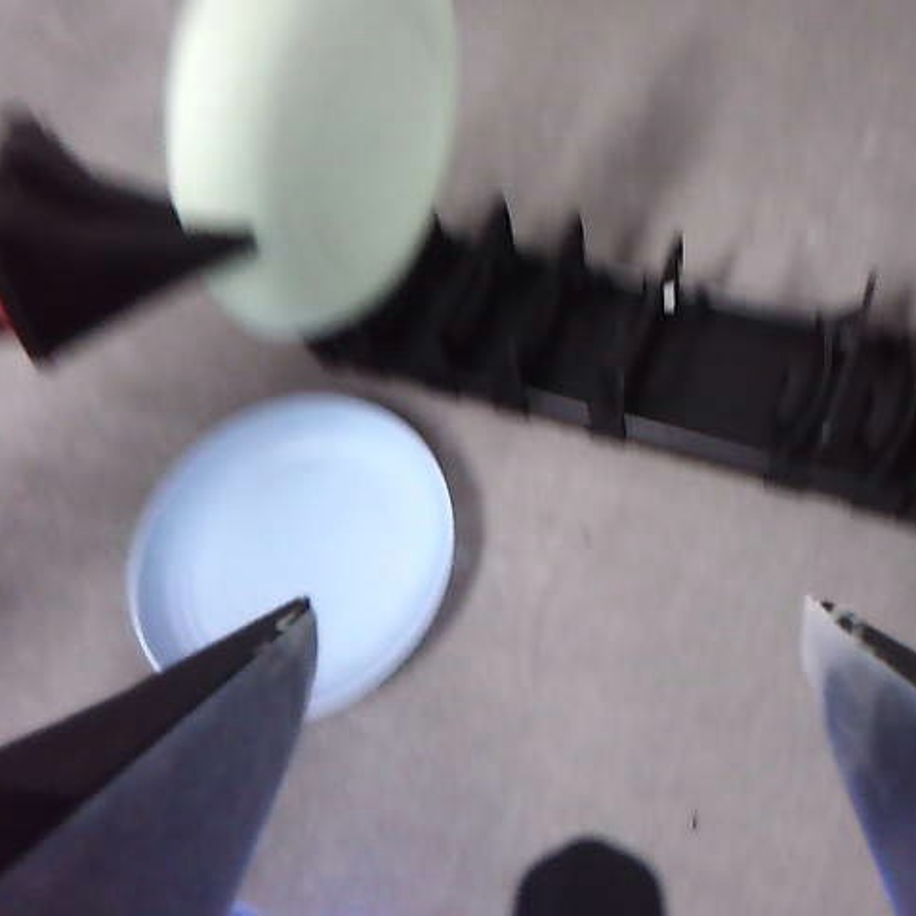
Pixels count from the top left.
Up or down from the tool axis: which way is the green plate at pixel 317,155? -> Up.
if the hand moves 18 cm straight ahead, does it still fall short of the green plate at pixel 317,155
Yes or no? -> Yes.
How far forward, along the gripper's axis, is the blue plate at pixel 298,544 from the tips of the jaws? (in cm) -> About 36.5 cm.
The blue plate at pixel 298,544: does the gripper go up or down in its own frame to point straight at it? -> Down.
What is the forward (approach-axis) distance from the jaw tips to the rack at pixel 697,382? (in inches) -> About 15.6 in.
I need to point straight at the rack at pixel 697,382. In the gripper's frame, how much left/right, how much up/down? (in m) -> Right 0.075 m, down 0.078 m.
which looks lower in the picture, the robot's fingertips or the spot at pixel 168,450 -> The robot's fingertips.
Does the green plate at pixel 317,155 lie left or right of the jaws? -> Left.
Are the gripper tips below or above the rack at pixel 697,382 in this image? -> Below.
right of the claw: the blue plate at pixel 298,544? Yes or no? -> No.
